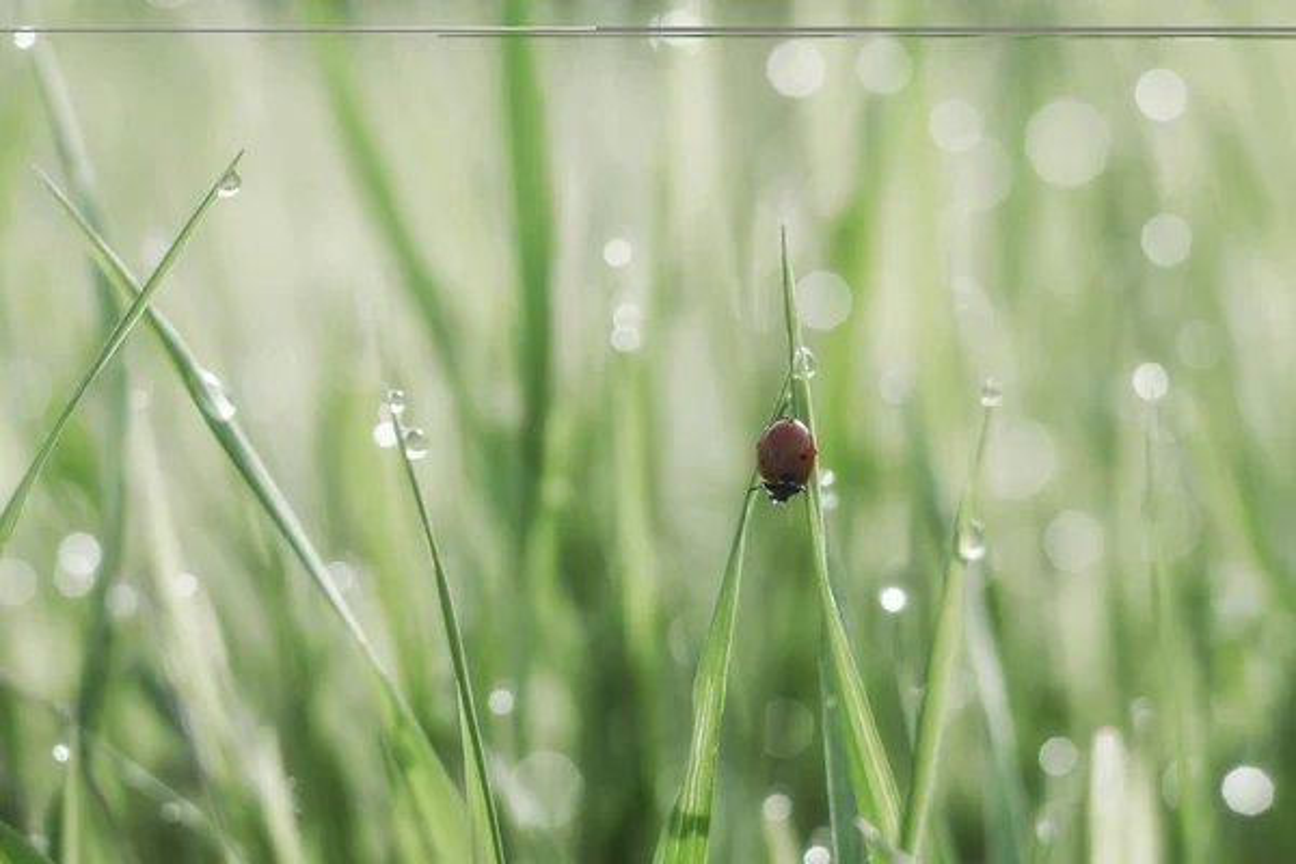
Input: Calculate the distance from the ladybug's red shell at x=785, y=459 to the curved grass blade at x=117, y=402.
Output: About 58 mm
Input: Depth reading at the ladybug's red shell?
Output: About 166 mm
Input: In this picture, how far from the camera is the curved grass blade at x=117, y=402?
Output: About 183 mm
